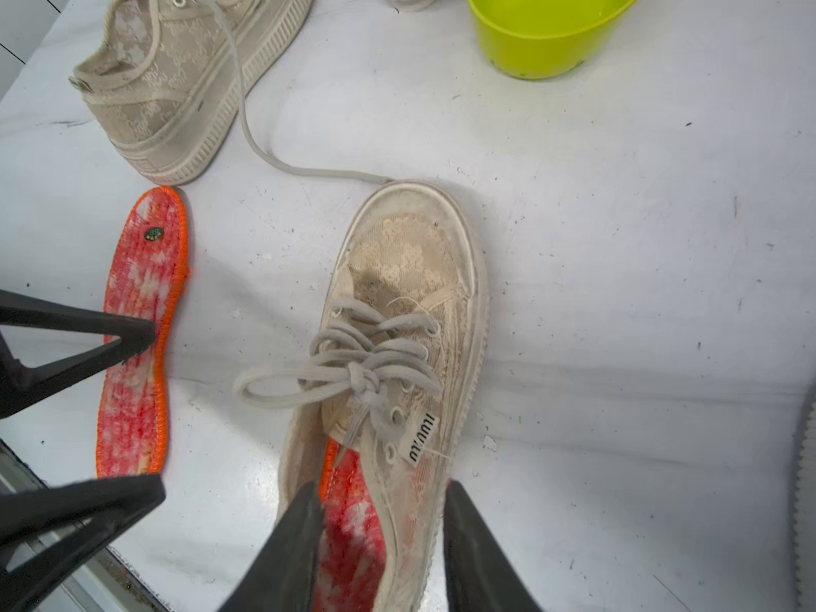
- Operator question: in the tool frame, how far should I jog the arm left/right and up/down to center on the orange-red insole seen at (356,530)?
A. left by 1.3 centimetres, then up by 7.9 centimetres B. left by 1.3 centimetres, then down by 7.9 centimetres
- B
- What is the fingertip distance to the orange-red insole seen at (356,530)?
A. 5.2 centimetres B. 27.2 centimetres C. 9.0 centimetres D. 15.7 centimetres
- C
